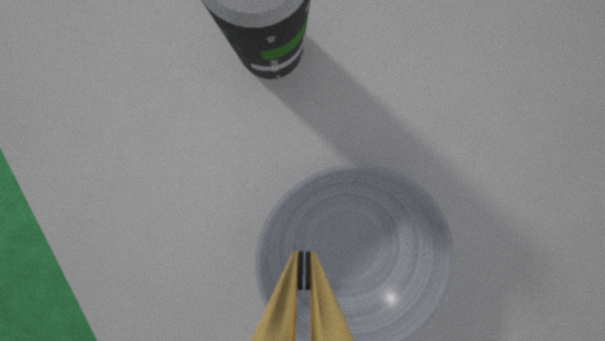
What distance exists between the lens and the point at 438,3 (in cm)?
26.3

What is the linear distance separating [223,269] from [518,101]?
0.292 meters

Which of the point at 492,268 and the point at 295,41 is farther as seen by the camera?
the point at 492,268

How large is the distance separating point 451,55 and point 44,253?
131.8cm

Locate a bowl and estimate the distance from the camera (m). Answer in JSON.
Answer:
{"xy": [362, 249], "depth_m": 0.279}

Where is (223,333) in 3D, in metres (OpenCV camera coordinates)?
(-0.070, 0.146, 0.286)

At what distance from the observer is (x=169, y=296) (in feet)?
0.922

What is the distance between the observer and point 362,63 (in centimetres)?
26.6

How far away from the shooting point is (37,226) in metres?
1.056

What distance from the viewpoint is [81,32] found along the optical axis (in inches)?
10.05

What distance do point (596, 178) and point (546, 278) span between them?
9.9 centimetres

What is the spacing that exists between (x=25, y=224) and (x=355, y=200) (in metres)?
1.243

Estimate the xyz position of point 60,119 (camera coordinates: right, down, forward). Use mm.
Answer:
(-198, -41, 262)

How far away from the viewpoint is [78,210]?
0.270 meters

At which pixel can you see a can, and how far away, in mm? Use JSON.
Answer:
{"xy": [263, 32], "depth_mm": 144}

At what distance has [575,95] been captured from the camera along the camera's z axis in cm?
27.6

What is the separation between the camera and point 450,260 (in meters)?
0.238

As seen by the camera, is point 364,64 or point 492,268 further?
point 492,268
